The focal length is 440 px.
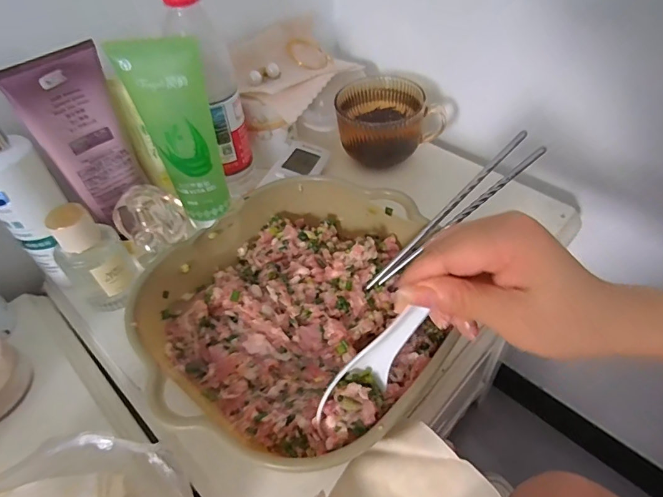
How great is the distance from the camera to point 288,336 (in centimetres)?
33.5

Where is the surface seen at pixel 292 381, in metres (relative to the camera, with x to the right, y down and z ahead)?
(-0.028, 0.095, 0.313)

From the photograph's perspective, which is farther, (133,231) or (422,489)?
(133,231)

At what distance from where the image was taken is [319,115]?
21.68 inches

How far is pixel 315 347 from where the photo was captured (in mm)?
335

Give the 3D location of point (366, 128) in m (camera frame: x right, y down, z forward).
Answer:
(0.039, -0.133, 0.487)

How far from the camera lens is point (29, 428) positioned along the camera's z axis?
0.360 metres

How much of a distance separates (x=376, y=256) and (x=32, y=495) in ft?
0.889

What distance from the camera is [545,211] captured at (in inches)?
18.31

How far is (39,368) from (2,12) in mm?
571

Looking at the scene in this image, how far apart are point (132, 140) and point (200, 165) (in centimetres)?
6.8

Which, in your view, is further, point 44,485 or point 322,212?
point 322,212

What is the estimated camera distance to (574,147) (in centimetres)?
49.5

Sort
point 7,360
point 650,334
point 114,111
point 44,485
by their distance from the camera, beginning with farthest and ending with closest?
point 114,111 > point 7,360 > point 44,485 > point 650,334

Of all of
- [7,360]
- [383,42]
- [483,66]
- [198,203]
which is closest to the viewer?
[7,360]

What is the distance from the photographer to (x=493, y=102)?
552 millimetres

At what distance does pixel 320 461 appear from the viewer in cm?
25.0

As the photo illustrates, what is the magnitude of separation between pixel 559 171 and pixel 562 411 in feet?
1.495

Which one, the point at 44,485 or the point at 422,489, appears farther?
the point at 44,485

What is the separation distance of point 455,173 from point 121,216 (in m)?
0.373

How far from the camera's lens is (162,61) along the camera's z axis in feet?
1.202

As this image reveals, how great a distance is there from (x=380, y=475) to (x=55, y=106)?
36.4 centimetres

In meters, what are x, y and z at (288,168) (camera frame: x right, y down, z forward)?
(-0.049, -0.092, 0.508)
